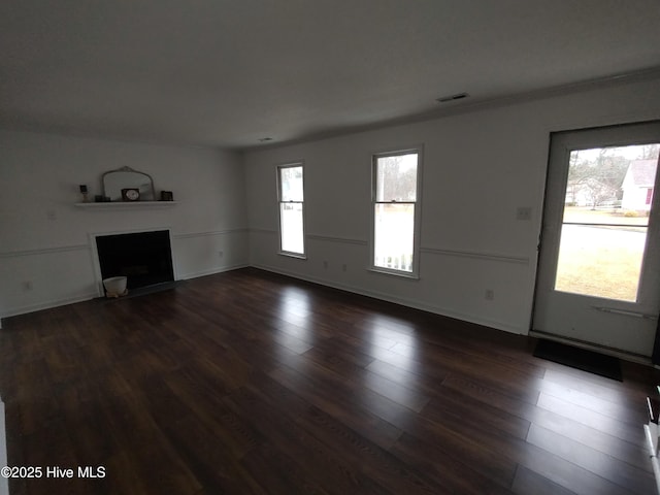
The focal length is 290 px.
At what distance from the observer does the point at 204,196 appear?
562 cm

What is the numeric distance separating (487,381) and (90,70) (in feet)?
12.6

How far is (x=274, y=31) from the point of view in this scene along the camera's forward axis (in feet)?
5.48

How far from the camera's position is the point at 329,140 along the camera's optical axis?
4.54m

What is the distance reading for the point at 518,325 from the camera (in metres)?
3.12

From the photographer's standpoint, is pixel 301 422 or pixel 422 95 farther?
pixel 422 95

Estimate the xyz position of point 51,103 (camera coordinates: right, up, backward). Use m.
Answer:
(-2.71, 1.40, -2.82)

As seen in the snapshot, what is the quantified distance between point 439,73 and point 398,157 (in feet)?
5.35

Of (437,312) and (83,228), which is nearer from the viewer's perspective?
(437,312)

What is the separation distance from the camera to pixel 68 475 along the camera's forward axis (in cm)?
159

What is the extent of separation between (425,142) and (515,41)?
5.69ft

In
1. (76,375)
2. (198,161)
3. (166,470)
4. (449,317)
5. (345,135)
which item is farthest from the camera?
(198,161)

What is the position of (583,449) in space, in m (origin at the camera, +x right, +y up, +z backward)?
(1.49, -1.19, -1.71)

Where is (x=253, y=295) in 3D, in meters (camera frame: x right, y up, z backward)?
(-1.19, -0.74, -4.50)

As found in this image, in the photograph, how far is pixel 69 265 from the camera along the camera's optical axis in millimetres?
4270

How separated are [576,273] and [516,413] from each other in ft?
5.41

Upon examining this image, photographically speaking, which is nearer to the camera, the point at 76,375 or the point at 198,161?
the point at 76,375

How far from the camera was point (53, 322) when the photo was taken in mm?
3631

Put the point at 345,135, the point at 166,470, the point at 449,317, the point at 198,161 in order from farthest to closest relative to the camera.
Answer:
1. the point at 198,161
2. the point at 345,135
3. the point at 449,317
4. the point at 166,470

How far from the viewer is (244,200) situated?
20.6 feet

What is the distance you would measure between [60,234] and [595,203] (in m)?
6.48

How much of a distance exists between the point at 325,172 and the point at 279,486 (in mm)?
4011

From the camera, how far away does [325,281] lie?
5.02 metres
